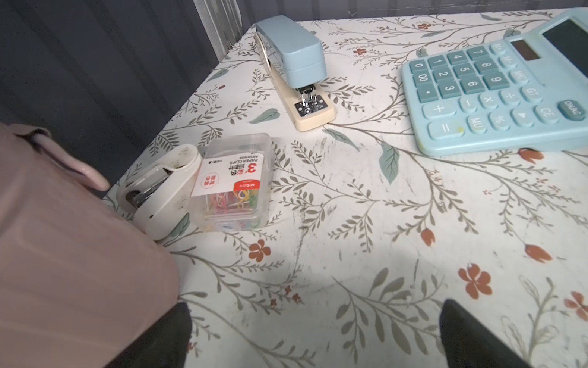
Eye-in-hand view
Along the camera's viewing axis, point <569, 339> is 0.110m out.
The distance between the camera and point <460, 350> comes out to 0.081m.
Comparing how far point <268, 218> and point <446, 24> are from the camera, the nearer is point <268, 218>.
Judging by eye, point <60, 24> is 0.241m from the camera.
